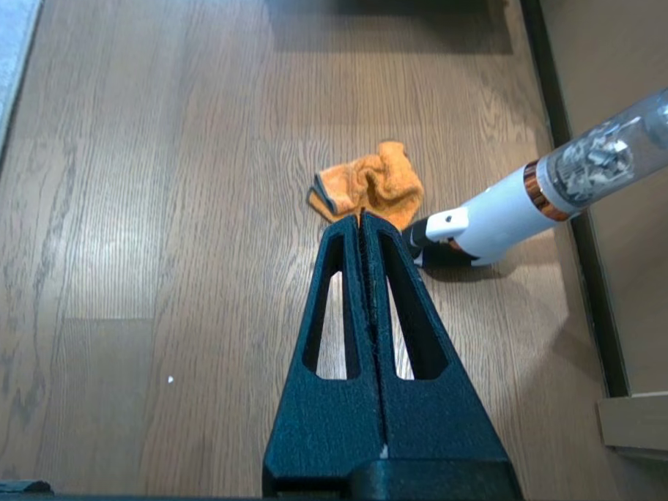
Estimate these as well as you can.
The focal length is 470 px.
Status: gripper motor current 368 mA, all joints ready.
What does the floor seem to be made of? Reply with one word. Wood
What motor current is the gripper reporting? The gripper is reporting a motor current of 368 mA.
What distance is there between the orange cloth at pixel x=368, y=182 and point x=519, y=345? ~32.2 centimeters
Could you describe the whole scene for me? The camera looks down past a dark two-fingered gripper at a brown wood-look floor. A crumpled orange cloth lies just beyond the gripper's tips, next to a white device with a clear section holding grey and white bits. A wall or panel with a dark strip along its base runs down the right side.
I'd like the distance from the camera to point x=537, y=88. ~85.6 centimeters
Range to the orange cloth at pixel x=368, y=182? ~71.4 centimeters
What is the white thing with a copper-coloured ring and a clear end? It looks like a small handheld vacuum with a clear container full of grey and white bits.
